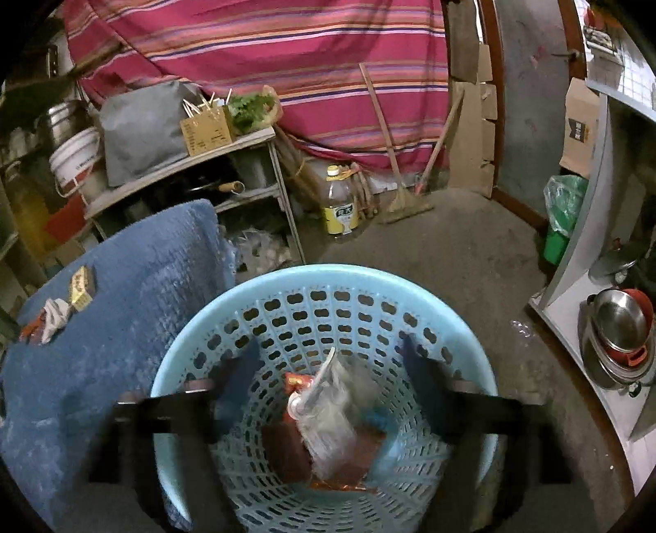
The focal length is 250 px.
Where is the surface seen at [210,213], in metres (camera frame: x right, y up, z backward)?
(-0.235, 0.110, -0.456)

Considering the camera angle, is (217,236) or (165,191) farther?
(165,191)

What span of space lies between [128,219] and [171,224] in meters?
0.653

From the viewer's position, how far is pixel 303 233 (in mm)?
1197

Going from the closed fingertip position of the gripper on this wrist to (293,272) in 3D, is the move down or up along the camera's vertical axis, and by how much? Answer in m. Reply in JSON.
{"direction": "up", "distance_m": 0.034}

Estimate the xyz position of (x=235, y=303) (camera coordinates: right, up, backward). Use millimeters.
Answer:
(-86, -32, -222)

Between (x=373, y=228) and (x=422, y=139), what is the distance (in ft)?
1.987

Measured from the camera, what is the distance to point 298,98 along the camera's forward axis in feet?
3.117

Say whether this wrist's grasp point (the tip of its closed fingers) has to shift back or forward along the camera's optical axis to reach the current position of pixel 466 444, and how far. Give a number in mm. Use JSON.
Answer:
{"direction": "back", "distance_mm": 80}

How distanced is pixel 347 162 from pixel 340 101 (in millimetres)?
317

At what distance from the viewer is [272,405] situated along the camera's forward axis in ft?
0.972

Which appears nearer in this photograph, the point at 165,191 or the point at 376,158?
the point at 165,191

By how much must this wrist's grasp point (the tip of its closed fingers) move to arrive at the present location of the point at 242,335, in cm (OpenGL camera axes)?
(-8.8, -3.0, -10.8)

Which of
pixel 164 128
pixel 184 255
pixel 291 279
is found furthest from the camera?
pixel 164 128

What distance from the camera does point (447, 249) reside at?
99.7cm

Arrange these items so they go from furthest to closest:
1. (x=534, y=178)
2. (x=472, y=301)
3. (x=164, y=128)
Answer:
(x=534, y=178) > (x=472, y=301) > (x=164, y=128)

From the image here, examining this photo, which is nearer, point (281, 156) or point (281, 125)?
point (281, 156)

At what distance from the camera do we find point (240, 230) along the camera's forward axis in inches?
38.93

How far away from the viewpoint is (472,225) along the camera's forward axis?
1.098m

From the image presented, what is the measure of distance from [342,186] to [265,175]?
0.358m

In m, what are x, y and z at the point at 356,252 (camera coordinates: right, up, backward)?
(0.118, 0.071, -1.062)

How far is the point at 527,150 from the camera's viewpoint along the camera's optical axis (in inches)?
34.31

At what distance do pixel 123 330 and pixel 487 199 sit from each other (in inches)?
64.91

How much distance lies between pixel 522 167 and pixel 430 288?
887mm

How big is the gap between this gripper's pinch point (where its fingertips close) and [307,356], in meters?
0.186

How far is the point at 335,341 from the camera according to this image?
0.284 metres

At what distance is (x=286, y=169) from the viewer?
965 mm
